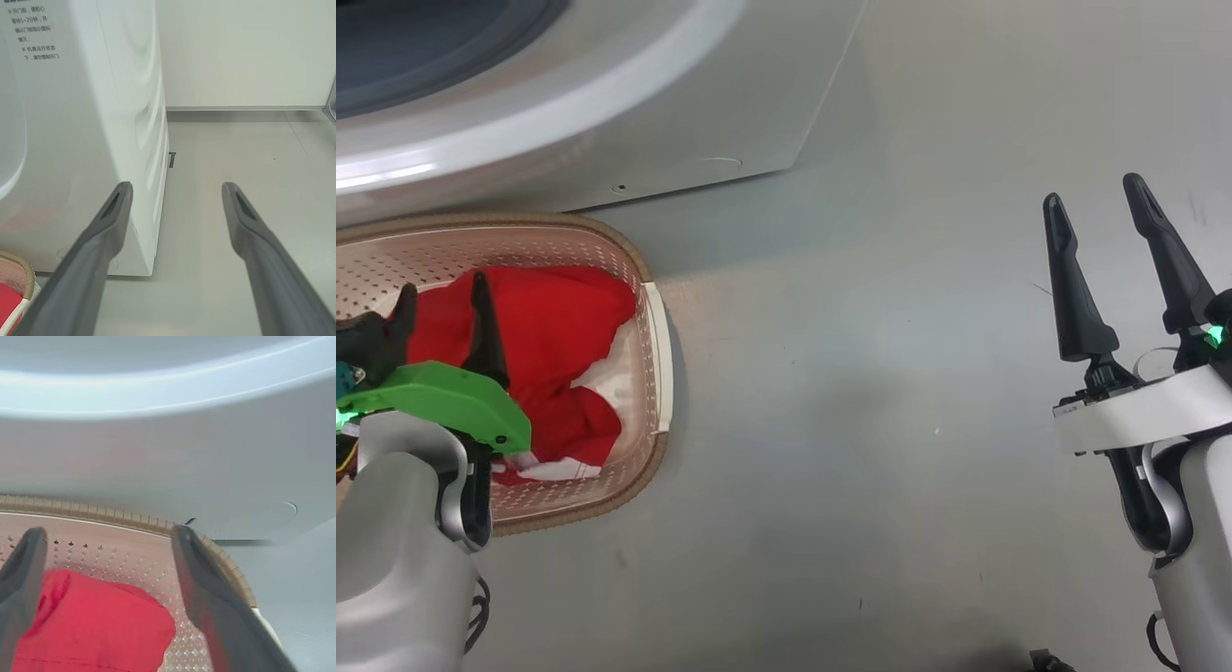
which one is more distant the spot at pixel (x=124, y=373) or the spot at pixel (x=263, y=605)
the spot at pixel (x=263, y=605)
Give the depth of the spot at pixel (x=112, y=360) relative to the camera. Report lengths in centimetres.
approximately 15.5 centimeters
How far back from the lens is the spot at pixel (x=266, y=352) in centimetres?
approximately 16.5 centimeters
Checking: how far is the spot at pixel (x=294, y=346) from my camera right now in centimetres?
approximately 16.3 centimeters
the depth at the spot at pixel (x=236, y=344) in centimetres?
approximately 15.9 centimeters
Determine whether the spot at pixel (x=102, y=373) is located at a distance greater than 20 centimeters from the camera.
nope
